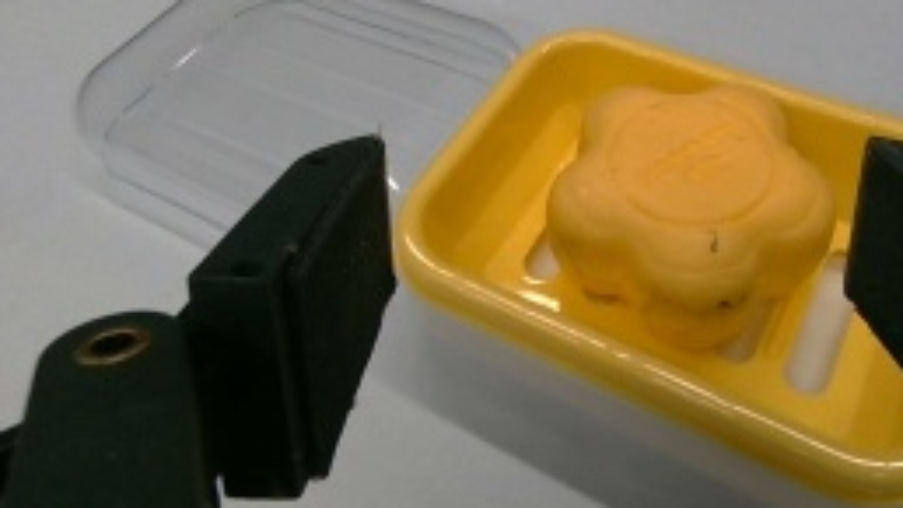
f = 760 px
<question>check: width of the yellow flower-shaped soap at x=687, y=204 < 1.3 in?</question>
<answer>No.</answer>
